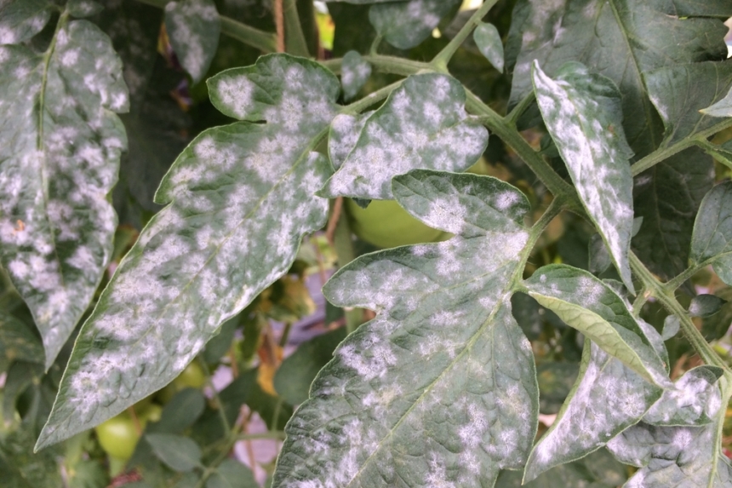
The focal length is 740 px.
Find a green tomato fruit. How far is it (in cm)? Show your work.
Location: (390, 225)
Opposite edges: (348, 213), (448, 238)
Size in the image = √((448 - 348)² + (238 - 213)²) = 103 px
True size ≈ 4.5 cm
Distance from the camera = focal length × true size / size in the image = 740 × 4.5 / 103 = 32.3 cm
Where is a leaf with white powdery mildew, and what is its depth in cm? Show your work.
Location: (205, 238)
Opposite edges: (42, 446), (321, 68)
Size in the image = √((321 - 42)² + (446 - 68)²) = 470 px
True size ≈ 15.2 cm
Distance from the camera = focal length × true size / size in the image = 740 × 15.2 / 470 = 23.9 cm
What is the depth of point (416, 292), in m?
0.225
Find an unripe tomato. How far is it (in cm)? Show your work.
Location: (124, 431)
Opposite edges: (102, 448), (159, 405)
Size in the image = √((159 - 102)² + (448 - 405)²) = 71 px
True size ≈ 3.7 cm
Distance from the camera = focal length × true size / size in the image = 740 × 3.7 / 71 = 38.6 cm
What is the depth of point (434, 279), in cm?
22.6
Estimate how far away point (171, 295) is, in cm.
23.5
